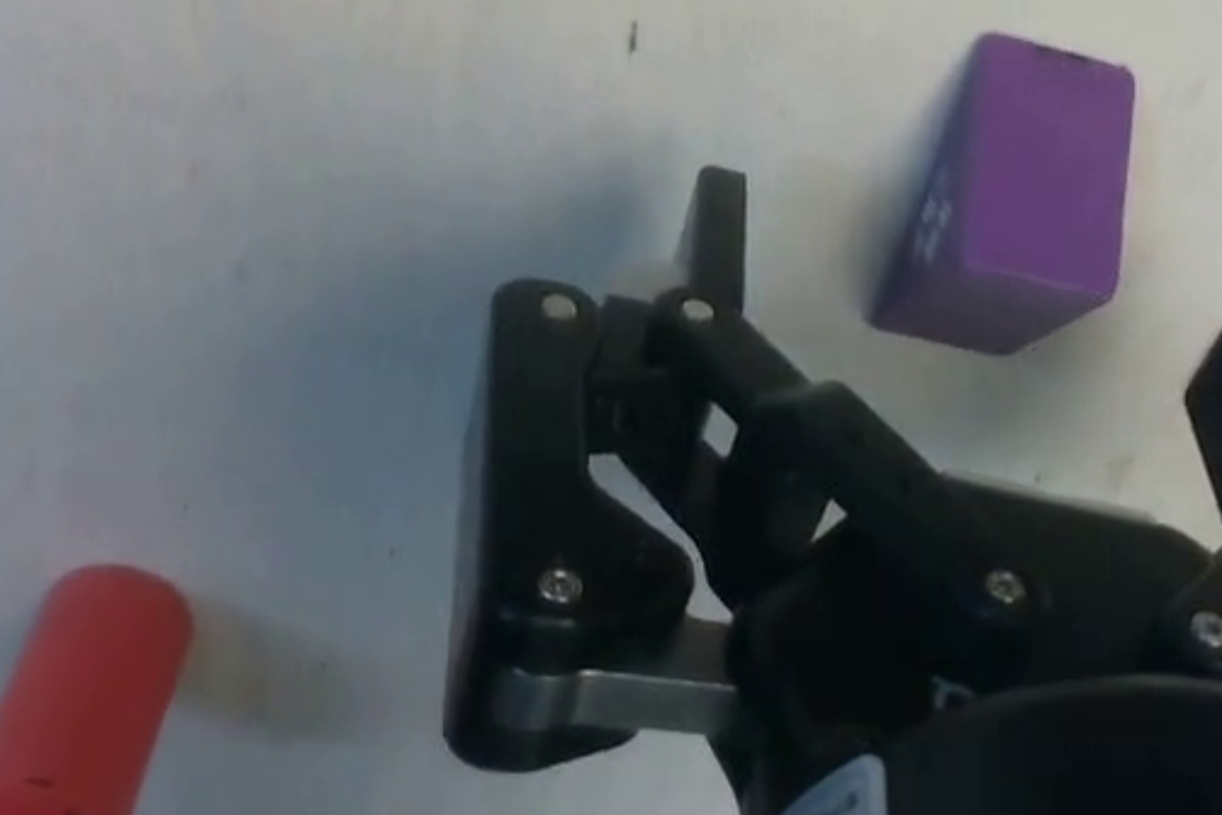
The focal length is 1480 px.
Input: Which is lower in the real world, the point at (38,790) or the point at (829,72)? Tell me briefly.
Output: The one that's lower is the point at (829,72).
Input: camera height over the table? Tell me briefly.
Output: The camera is 23.9 centimeters above the table.
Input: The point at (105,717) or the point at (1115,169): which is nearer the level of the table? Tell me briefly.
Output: Of the point at (105,717) and the point at (1115,169), the point at (1115,169) is lower.
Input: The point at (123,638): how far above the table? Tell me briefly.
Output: The point at (123,638) is 2.0 centimeters above the table.
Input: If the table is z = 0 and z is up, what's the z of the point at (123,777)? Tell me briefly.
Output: The point at (123,777) is 4.8 centimeters above the table.
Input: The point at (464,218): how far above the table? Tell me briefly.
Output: The point at (464,218) is 0.0 centimeters above the table.
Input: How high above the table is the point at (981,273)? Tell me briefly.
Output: Relative to the table, the height of the point at (981,273) is 2.9 centimeters.
